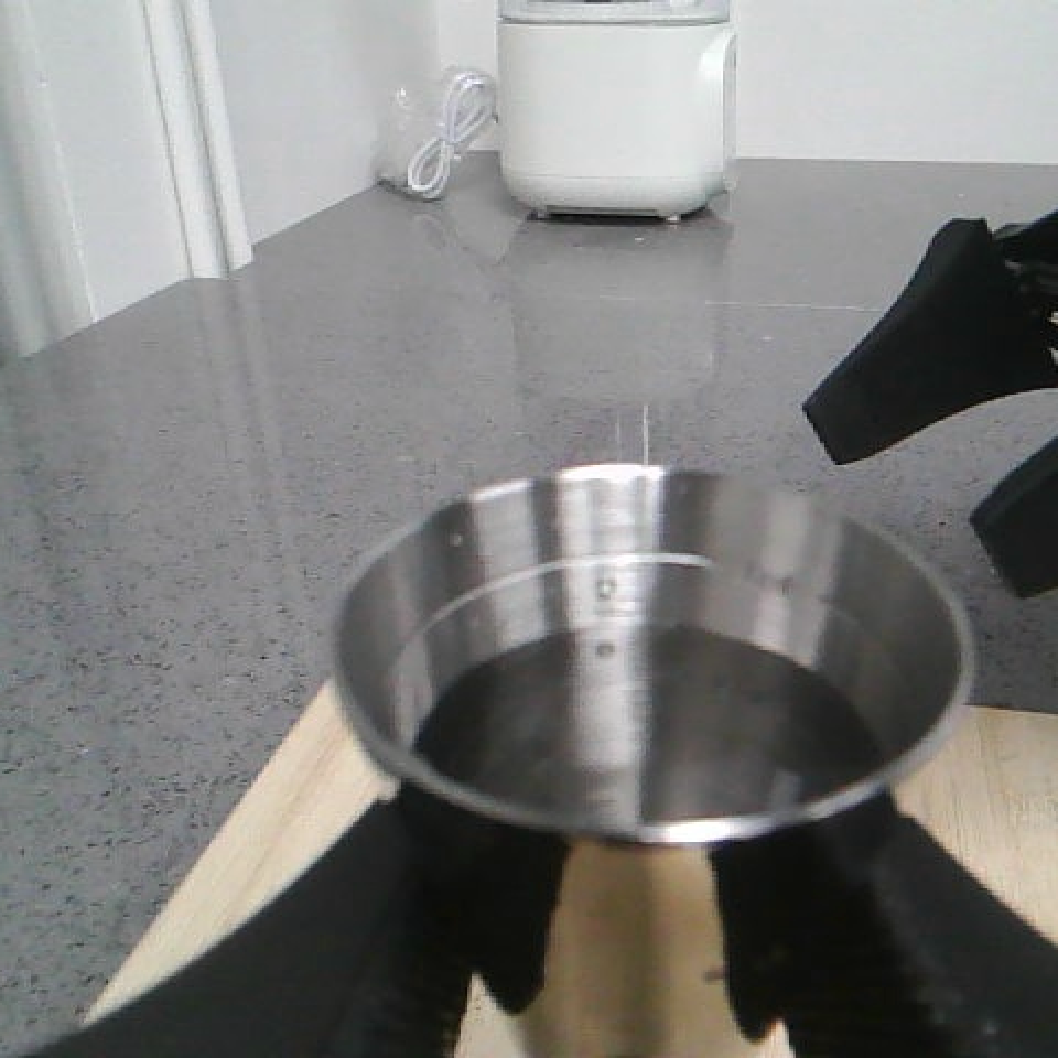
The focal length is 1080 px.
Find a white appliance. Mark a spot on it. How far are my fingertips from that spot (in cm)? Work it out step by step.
Where the fingertips would meet: pixel (632, 794), depth ≈ 11.6 cm
White appliance: pixel (618, 98), depth ≈ 90.6 cm
Forward = object depth − fingertip depth = 90.6 − 11.6 = 79.0 cm
Right of the fingertips ≈ -1.5 cm
Down from the fingertips ≈ -35.5 cm
Straight-line distance = √(forward² + right² + down²) = √(79.0² + (-1.5)² + (-35.5)²) = 86.6 cm
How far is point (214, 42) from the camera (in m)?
0.789
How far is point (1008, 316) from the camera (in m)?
0.299
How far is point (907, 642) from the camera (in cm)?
9.9
